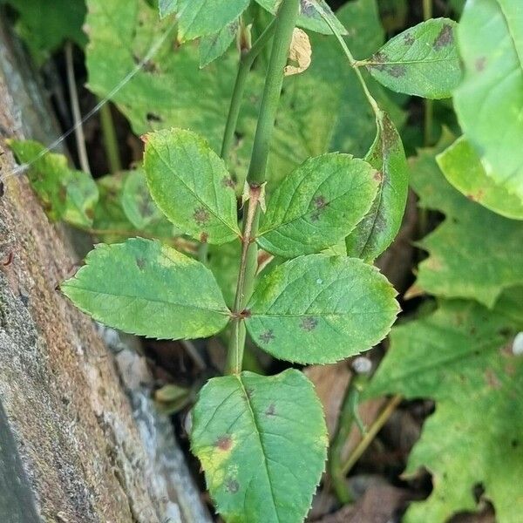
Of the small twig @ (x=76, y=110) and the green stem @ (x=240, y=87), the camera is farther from the small twig.
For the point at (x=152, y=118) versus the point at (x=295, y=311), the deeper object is the point at (x=152, y=118).
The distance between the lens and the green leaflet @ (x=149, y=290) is 24.5 cm.
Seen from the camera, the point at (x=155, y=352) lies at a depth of 39.5 cm.
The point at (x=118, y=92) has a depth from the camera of 37.3 cm.
